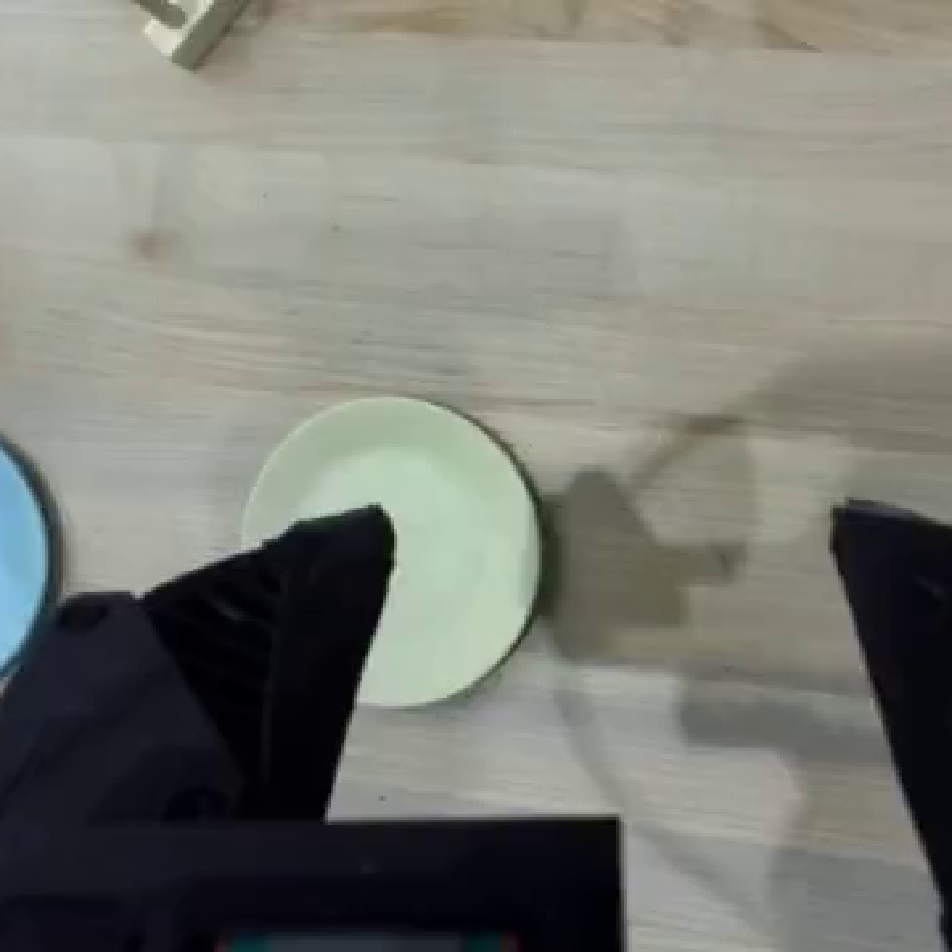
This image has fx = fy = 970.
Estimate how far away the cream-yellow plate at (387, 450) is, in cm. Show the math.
Actual size ≈ 11.4 cm
Edges: (315, 415), (496, 662)
Size in the image = √((496 - 315)² + (662 - 415)²) = 306 px
Depth = focal length · actual size / size in the image = 970 · 11.4 / 306 = 36.1 cm
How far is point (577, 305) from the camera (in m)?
0.353
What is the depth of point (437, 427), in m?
0.354
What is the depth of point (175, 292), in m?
0.374
